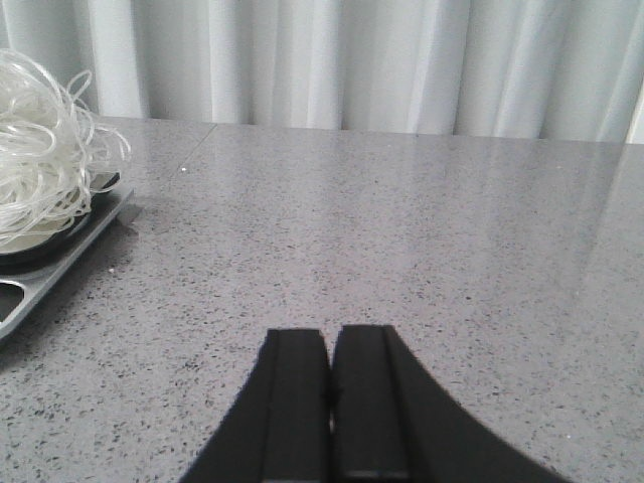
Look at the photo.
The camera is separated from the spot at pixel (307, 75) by 66.2 centimeters.
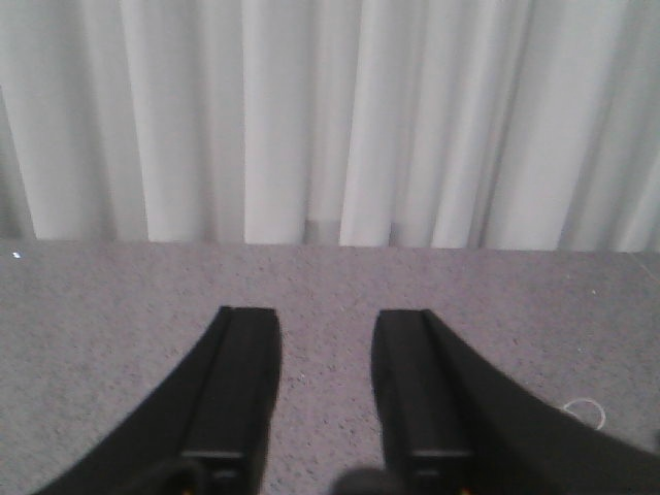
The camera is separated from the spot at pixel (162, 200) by 67.6 centimeters.
